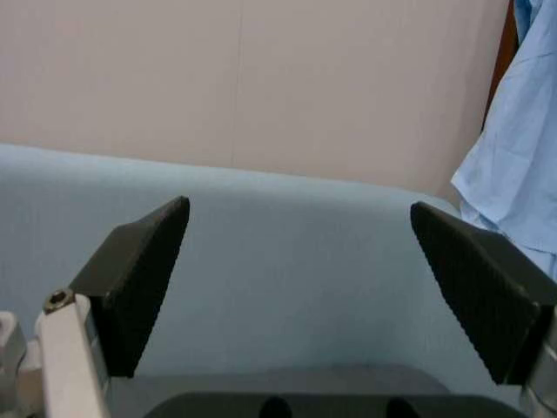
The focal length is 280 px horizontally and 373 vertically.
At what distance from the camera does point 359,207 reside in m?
0.365

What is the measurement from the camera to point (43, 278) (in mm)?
308

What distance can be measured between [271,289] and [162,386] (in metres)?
0.161

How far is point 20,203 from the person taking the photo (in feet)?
0.974

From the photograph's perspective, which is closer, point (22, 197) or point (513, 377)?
point (513, 377)

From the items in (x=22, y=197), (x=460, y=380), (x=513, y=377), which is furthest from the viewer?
(x=460, y=380)

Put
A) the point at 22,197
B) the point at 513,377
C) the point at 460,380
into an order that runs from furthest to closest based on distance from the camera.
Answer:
1. the point at 460,380
2. the point at 22,197
3. the point at 513,377

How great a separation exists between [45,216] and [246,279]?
226 mm

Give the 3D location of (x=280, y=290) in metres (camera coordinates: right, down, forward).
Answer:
(0.006, 0.076, 0.357)

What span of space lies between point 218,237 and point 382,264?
0.218 m

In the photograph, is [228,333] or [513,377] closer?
[513,377]

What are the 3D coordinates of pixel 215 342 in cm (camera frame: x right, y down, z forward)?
(-7.5, 12.4, 35.0)

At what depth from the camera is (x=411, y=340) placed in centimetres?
40.3

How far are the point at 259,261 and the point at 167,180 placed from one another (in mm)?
131

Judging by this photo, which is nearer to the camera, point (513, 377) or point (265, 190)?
point (513, 377)

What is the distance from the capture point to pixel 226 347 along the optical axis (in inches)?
13.93

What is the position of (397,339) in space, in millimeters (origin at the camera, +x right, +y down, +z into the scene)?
(174, 138, 399)

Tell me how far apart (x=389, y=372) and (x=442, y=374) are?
9.0cm

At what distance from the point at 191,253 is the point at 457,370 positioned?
1.360ft

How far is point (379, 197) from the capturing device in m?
0.384

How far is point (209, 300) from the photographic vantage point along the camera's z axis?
0.342 meters

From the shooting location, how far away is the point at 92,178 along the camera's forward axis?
0.309 m

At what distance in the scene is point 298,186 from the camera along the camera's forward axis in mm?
368
